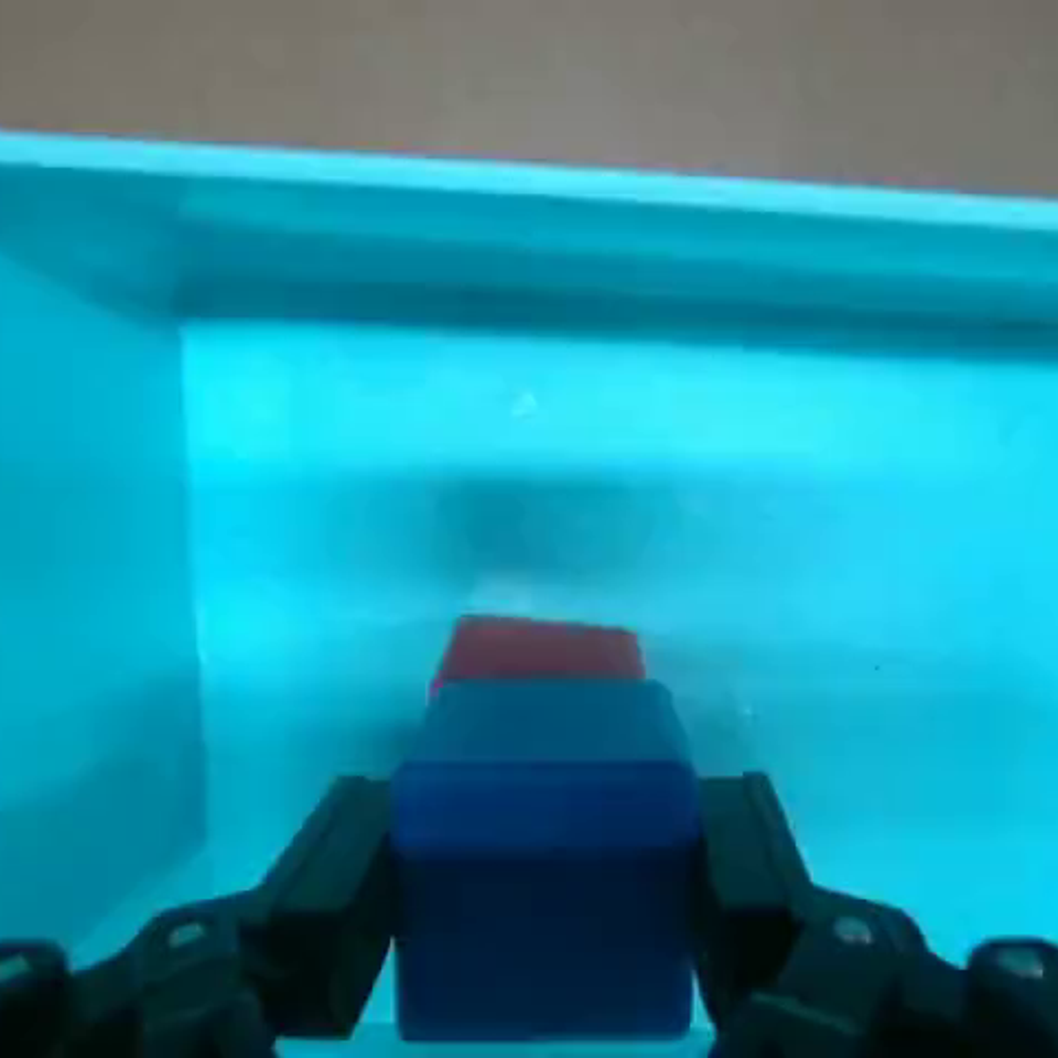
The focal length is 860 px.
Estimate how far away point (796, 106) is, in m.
0.209
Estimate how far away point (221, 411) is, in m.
0.219
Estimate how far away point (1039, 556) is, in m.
0.235
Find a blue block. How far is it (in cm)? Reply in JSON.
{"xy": [541, 880], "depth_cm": 12.4}
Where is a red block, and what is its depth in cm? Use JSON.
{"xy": [541, 651], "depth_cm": 20.6}
